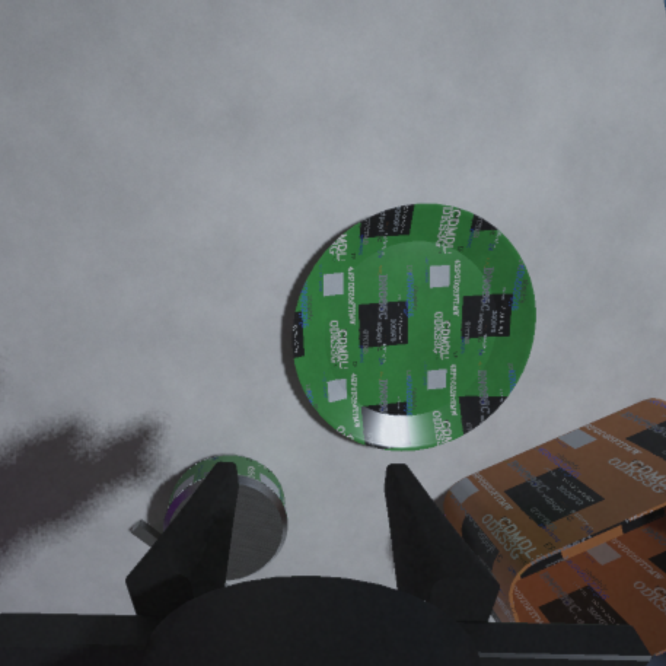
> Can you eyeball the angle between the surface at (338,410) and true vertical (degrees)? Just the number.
66
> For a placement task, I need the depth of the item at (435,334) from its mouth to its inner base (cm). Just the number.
1.0
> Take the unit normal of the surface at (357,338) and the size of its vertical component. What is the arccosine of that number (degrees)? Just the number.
0
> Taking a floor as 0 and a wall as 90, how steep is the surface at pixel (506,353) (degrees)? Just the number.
23
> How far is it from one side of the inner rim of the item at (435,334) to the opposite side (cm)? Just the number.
17.2
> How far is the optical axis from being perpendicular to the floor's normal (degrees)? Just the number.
73
